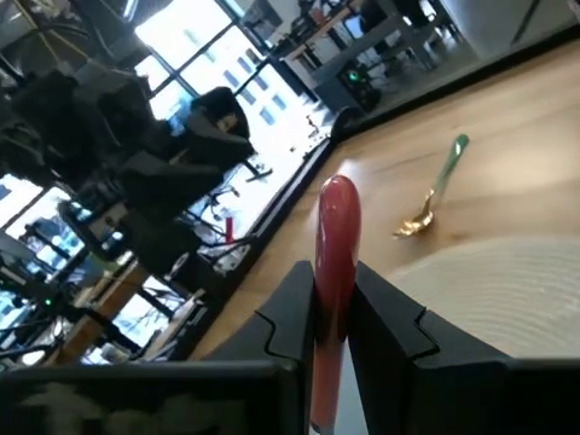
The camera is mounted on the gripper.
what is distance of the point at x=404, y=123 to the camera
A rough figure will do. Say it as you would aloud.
six hundred millimetres
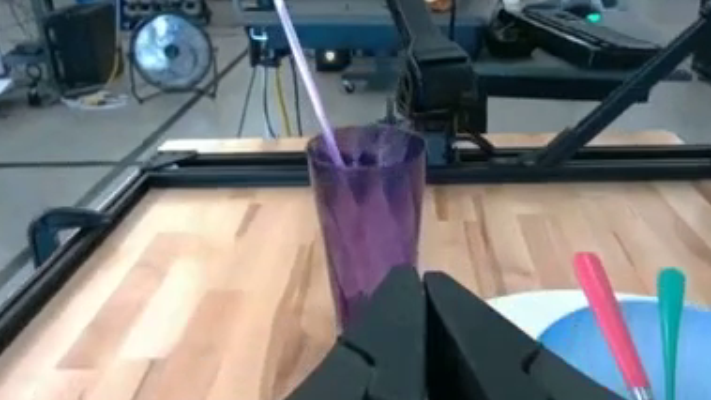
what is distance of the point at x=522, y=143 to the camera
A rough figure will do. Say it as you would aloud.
eight hundred fifty-nine millimetres
